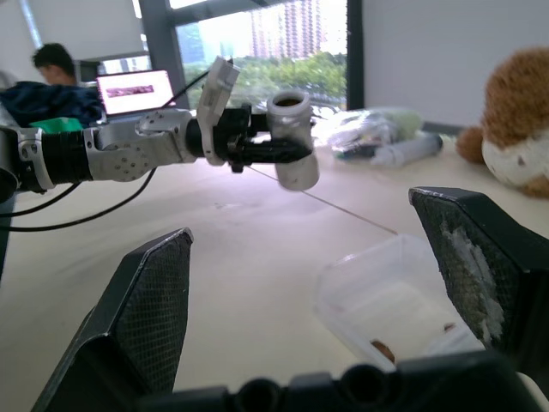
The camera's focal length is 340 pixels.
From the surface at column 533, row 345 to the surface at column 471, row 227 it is 0.9 in.
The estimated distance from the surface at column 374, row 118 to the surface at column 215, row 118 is 14.0 in.
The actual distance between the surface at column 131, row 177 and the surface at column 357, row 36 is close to 28.1 in.
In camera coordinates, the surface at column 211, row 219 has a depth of 17.0 in.
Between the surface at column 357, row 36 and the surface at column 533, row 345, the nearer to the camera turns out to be the surface at column 533, row 345.
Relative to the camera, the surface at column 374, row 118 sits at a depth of 23.6 in.
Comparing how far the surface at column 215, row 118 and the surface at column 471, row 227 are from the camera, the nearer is the surface at column 471, row 227.
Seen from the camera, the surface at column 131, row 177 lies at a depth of 14.7 in.
